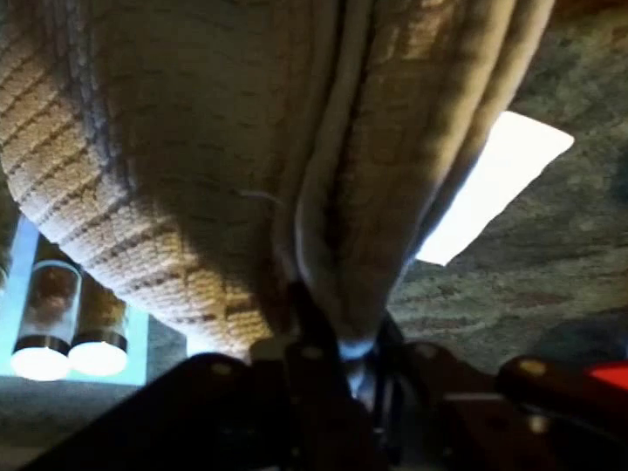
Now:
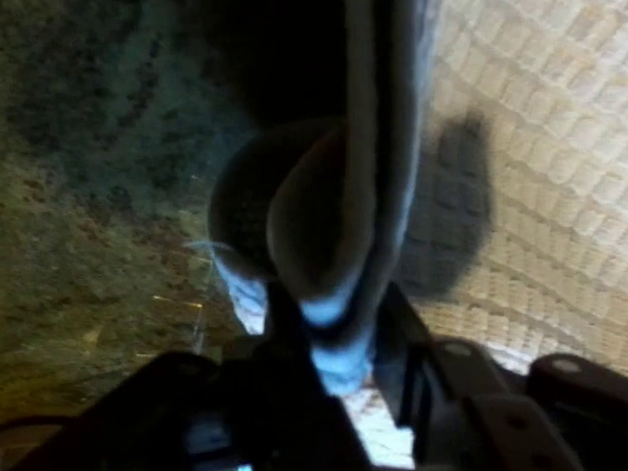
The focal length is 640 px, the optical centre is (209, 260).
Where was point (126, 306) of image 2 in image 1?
out of view
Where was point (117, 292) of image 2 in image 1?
out of view
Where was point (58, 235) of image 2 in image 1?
out of view
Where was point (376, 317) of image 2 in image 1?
on the gripper
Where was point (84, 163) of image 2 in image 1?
out of view
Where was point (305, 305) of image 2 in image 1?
moved
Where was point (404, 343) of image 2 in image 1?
on the gripper
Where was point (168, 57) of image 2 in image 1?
out of view
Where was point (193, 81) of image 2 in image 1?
out of view
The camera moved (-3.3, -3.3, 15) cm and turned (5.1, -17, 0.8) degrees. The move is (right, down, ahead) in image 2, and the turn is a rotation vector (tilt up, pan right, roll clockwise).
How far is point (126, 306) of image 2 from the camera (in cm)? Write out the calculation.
Match in image 1: out of view, so can't triangulate
Depth ~ 36.9 cm
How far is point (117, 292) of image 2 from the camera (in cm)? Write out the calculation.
Match in image 1: out of view, so can't triangulate
Depth ~ 36.2 cm
